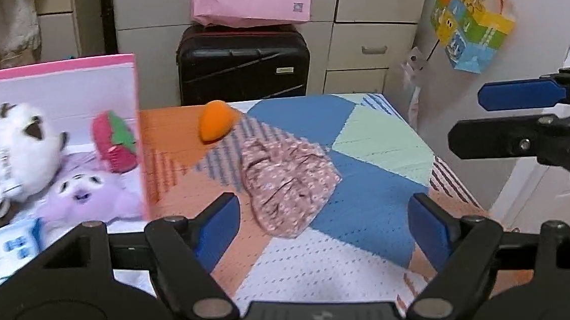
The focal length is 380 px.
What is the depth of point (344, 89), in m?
1.38
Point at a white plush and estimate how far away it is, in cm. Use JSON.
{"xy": [26, 144], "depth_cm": 24.2}
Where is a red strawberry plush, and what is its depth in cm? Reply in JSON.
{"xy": [114, 141], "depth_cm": 32.7}
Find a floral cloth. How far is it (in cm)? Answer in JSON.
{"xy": [289, 178], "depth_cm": 33.4}
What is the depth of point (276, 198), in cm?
32.8
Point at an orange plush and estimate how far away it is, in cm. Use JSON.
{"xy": [216, 127], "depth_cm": 41.1}
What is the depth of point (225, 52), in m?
0.91
